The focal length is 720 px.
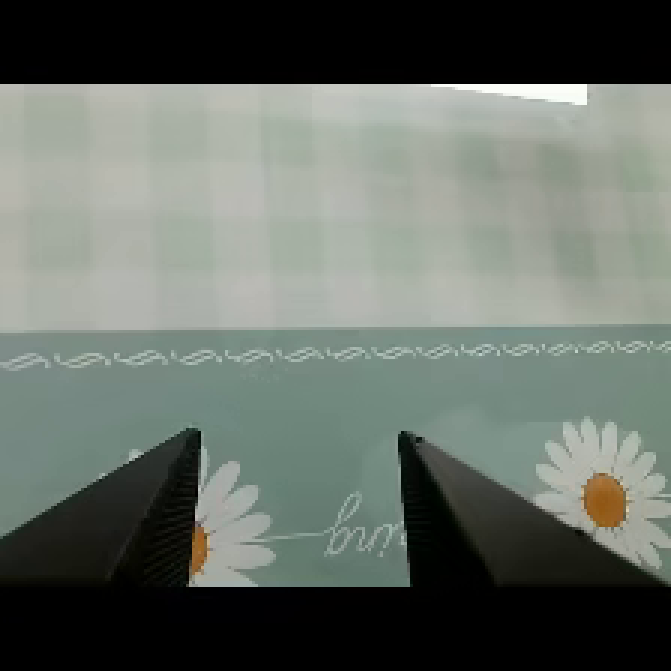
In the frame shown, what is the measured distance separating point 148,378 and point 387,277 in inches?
7.20

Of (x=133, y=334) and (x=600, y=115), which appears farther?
(x=600, y=115)

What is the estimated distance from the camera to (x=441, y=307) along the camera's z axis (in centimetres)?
51.9

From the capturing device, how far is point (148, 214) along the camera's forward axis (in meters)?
0.47

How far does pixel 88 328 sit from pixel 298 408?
140 millimetres

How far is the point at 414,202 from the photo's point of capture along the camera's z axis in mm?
533

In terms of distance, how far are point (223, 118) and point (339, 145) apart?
86 millimetres

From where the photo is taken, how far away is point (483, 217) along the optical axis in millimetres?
549

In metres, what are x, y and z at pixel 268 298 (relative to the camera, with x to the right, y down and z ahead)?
(-0.030, -0.033, 0.479)

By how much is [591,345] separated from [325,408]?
0.22 m

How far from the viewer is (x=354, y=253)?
0.51 meters

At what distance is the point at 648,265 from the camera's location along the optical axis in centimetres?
58.8

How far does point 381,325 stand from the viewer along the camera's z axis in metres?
0.50

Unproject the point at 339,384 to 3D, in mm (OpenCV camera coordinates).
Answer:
(18, 25, 480)

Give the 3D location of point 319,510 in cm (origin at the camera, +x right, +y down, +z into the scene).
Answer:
(0.4, 10.3, 45.4)

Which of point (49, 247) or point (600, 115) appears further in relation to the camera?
point (600, 115)

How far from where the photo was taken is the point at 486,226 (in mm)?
548

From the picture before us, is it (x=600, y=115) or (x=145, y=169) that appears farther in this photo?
(x=600, y=115)

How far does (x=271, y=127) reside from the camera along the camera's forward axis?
1.675ft

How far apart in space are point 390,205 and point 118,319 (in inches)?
8.40

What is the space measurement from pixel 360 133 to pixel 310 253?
107 millimetres
